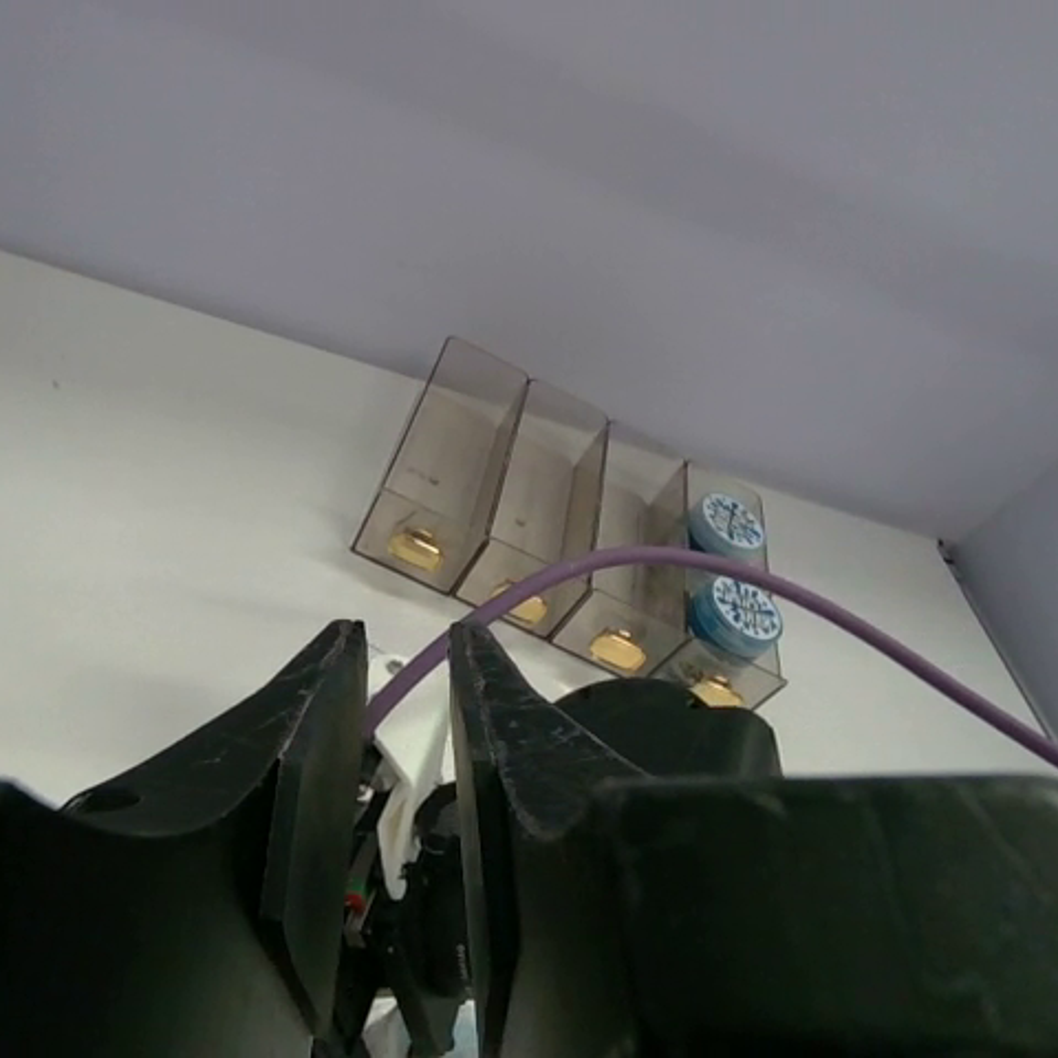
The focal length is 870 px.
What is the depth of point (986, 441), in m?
0.902
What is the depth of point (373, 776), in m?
0.287
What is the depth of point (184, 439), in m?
0.610
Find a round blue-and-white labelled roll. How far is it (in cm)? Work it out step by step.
Position in the image: (732, 616)
Opposite edges: (693, 595), (780, 639)
Size in the image = √((780 − 693)² + (639 − 595)²) = 97 px
Real size ≈ 6.8 cm
Depth = focal length × real size ÷ size in the image = 870 × 6.8 ÷ 97 = 61.0 cm
